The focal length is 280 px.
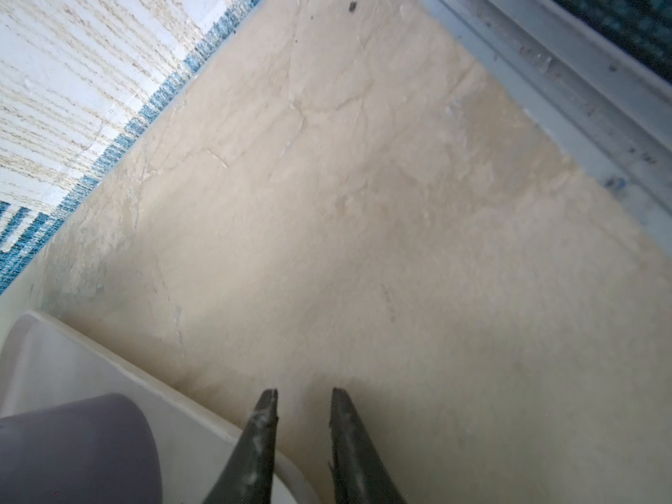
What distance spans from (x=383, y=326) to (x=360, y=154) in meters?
0.063

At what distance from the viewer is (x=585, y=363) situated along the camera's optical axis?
0.266ft

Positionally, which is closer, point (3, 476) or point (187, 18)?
point (3, 476)

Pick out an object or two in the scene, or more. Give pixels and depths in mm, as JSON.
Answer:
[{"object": "worktop", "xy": [387, 219], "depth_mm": 108}]

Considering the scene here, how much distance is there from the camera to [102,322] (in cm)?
16.5

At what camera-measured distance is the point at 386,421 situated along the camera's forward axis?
9.5cm

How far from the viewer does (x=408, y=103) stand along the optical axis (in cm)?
11.3

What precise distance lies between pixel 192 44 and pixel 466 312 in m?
0.233

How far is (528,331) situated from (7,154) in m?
0.334

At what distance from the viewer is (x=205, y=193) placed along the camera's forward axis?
14.9 centimetres

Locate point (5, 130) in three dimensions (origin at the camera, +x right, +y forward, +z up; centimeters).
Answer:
(-23.8, 17.8, 8.2)

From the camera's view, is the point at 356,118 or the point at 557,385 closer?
the point at 557,385

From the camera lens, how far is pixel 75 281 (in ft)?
0.613

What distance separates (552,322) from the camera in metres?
0.085

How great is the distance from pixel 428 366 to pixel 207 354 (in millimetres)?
96

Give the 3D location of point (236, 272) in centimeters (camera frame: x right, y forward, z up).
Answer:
(-4.8, 13.0, -0.9)

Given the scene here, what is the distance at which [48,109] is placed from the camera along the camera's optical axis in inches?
7.08

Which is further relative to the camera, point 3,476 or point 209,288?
point 209,288
